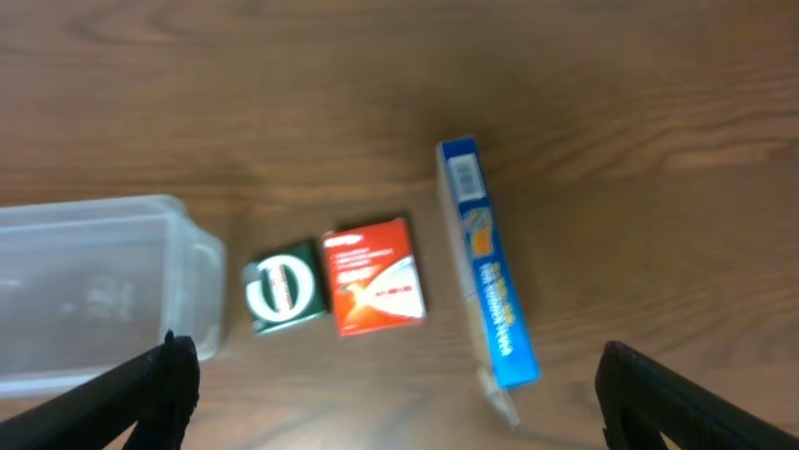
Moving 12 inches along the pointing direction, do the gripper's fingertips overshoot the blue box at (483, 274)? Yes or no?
yes
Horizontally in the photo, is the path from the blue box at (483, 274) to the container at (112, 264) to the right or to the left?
left
